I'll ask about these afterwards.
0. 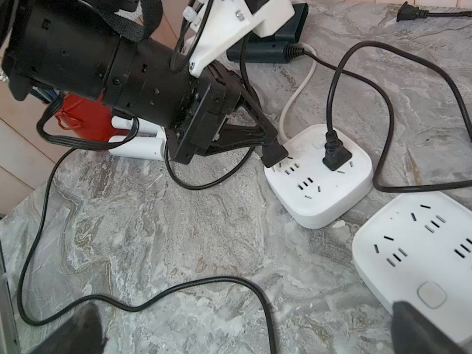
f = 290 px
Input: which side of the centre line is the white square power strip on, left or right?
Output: right
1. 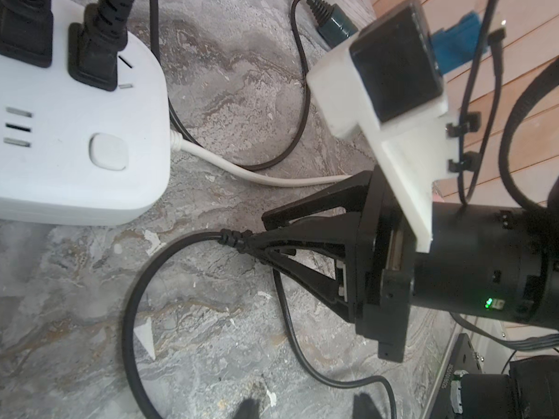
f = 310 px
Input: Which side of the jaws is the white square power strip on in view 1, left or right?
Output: left
